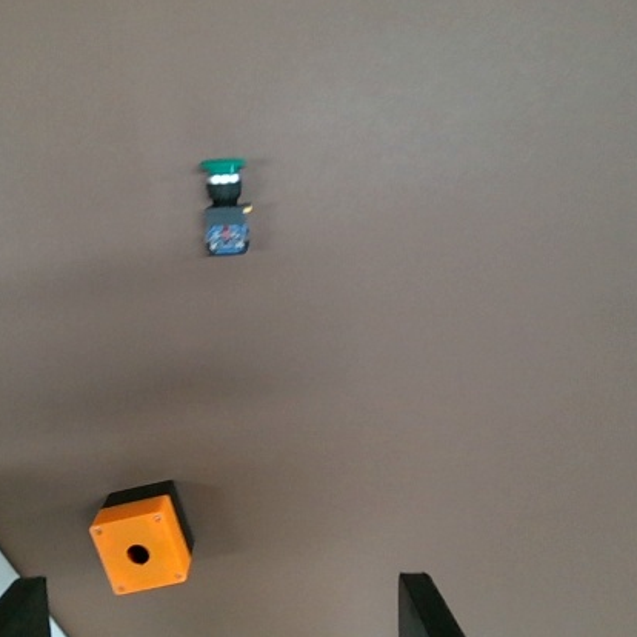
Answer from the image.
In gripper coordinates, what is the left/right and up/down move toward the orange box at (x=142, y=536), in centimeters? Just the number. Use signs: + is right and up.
-9.8, -14.0
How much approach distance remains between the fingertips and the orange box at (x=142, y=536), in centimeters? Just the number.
37.6
